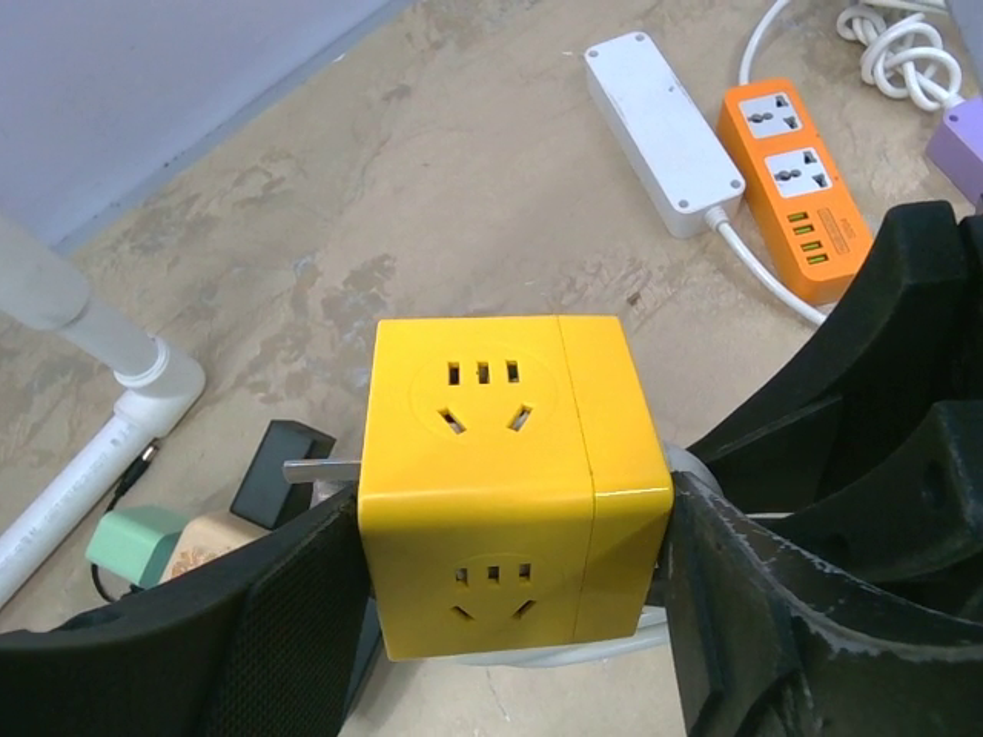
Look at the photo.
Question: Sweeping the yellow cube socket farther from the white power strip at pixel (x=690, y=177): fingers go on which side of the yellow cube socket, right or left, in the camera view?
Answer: right

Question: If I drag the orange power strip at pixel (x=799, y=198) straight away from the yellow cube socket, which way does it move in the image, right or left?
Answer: right

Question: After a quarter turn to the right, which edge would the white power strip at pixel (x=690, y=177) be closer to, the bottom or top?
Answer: bottom

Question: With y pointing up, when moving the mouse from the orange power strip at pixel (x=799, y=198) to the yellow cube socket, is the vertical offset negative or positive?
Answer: negative

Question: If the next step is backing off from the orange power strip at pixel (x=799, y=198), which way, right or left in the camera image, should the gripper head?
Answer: left

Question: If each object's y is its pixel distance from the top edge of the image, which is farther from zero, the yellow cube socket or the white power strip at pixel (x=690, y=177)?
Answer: the yellow cube socket

